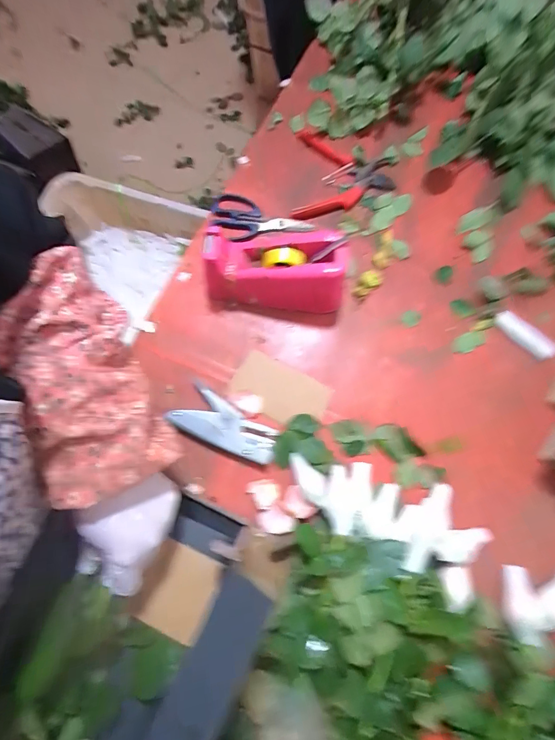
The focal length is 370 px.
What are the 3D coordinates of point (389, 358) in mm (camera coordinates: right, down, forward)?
(162, -17, 545)

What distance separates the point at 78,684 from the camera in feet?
1.165

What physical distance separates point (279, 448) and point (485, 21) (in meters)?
0.747

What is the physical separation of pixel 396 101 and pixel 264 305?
16.21 inches

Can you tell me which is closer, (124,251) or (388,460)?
(388,460)

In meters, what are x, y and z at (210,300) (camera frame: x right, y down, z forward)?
(-0.100, -0.103, 0.553)

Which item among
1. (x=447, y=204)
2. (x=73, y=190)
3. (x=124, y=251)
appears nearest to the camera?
(x=447, y=204)

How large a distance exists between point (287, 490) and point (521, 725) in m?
0.358

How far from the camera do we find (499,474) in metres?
0.507

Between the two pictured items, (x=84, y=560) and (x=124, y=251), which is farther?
(x=124, y=251)

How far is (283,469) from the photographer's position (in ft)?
1.657

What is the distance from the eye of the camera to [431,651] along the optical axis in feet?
1.403

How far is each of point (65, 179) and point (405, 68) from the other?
3.407 ft

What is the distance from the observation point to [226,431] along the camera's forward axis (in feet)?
1.664

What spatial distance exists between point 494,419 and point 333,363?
0.778 feet

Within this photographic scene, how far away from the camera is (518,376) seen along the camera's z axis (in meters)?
0.533

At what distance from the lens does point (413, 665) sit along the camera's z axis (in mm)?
421

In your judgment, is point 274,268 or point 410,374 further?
point 410,374

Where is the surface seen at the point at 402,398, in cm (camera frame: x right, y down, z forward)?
(17.9, 4.1, 53.5)

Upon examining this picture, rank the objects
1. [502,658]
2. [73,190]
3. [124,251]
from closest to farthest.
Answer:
[502,658] < [73,190] < [124,251]

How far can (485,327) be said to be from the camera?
551 millimetres

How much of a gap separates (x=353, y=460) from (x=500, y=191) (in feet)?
1.607

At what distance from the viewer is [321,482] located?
490 mm
